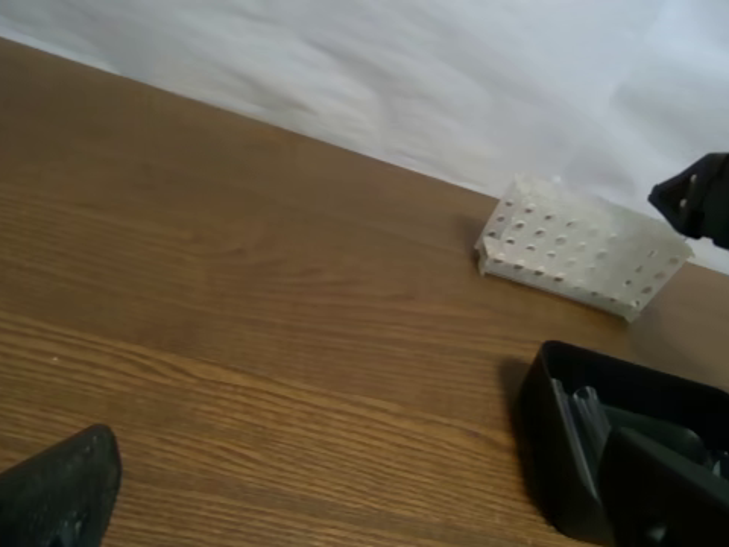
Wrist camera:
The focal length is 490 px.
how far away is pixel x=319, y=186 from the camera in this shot The range from the camera to pixel x=319, y=186 is 0.518 m.
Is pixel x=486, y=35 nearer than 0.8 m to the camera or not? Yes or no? yes
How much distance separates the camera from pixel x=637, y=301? The z-distance from the camera to pixel x=637, y=301 is 0.505 m.
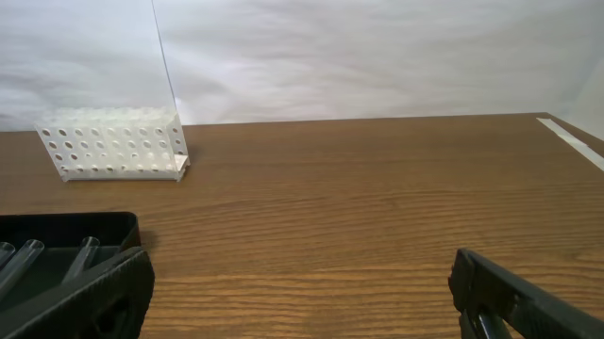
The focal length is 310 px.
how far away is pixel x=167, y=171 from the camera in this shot The range from the camera to pixel x=167, y=171 is 0.448 m.
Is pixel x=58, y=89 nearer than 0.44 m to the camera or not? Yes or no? no
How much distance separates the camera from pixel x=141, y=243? The z-distance from the camera to pixel x=141, y=243 is 0.330 m.
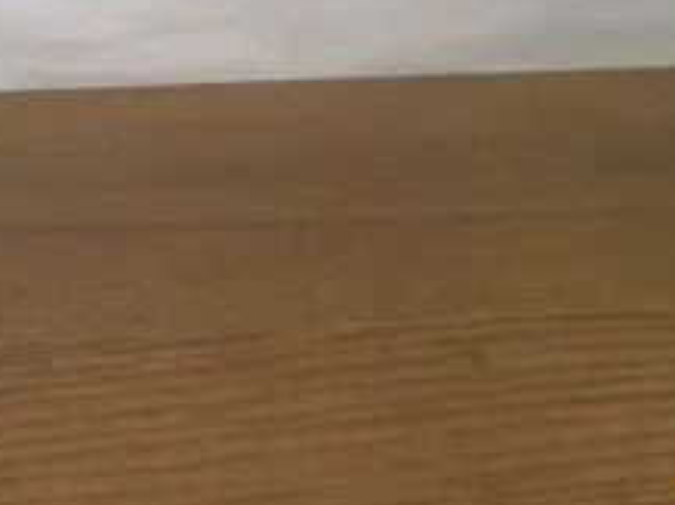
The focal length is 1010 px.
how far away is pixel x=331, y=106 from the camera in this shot The range from the camera to pixel x=331, y=106 is 0.601 m.
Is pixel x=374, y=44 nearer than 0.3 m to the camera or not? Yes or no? no
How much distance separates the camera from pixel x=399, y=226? The z-distance from the camera to pixel x=399, y=226 is 0.491 m.
